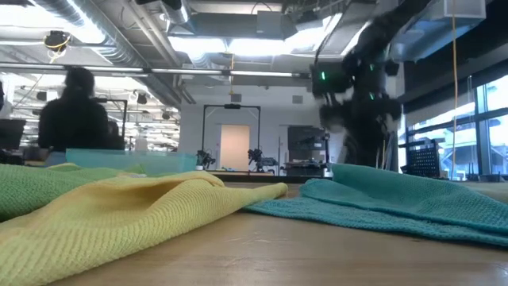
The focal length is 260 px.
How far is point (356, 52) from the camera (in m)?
0.464
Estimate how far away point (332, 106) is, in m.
0.439
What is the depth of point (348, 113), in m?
0.454
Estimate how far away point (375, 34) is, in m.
0.452
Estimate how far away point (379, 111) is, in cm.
37.0
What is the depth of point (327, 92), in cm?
50.6
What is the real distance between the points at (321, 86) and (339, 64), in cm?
5.6
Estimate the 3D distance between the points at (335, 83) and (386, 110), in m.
0.140
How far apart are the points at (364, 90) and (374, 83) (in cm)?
1.9
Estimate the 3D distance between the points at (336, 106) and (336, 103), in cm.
0.6
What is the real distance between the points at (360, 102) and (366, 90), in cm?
9.1
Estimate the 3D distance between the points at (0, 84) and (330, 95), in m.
0.524
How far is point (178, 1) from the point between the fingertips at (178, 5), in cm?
0.6
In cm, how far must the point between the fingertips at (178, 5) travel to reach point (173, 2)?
0.8
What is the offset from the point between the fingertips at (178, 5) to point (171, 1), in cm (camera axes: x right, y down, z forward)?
-0.7, -0.2, -0.8
